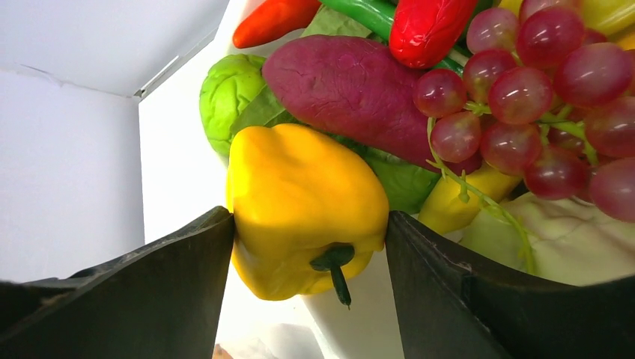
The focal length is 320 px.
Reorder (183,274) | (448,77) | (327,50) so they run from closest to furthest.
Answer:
(183,274) → (448,77) → (327,50)

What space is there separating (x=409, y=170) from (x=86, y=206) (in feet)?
2.224

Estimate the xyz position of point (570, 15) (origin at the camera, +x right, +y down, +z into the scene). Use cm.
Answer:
(7.8, -4.9, 9.7)

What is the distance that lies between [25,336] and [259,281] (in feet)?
0.297

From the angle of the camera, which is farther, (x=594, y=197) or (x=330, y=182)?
(x=330, y=182)

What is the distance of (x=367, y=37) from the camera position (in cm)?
16.6

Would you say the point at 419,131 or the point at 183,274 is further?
the point at 419,131

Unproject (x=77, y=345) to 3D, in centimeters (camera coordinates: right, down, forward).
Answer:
(-4.1, 2.9, 5.5)

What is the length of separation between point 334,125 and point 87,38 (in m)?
0.592

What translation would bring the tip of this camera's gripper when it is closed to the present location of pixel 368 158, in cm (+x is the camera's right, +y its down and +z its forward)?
(3.2, -2.9, 3.3)

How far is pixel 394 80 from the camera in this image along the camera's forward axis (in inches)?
5.45

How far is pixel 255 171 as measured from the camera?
131 millimetres

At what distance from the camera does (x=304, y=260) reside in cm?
13.1

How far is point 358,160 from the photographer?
5.77 inches

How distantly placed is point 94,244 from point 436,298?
0.717 metres

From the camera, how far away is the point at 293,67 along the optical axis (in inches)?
6.00

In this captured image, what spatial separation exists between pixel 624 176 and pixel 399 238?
2.71 inches

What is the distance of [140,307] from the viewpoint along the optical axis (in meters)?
0.069

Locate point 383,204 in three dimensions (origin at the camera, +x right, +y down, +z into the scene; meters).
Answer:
(0.028, 0.011, 0.135)

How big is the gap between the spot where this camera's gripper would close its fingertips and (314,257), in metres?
0.022

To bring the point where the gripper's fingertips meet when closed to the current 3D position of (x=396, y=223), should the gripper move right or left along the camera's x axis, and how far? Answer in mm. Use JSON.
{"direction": "right", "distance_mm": 35}

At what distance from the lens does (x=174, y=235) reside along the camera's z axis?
0.107 metres

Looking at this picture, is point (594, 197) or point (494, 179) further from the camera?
point (494, 179)

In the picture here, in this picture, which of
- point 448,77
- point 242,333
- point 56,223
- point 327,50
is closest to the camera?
point 448,77

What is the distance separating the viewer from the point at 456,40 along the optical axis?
129 mm

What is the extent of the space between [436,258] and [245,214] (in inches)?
2.73

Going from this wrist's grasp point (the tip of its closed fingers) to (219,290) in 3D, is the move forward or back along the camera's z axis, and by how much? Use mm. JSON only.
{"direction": "back", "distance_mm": 25}
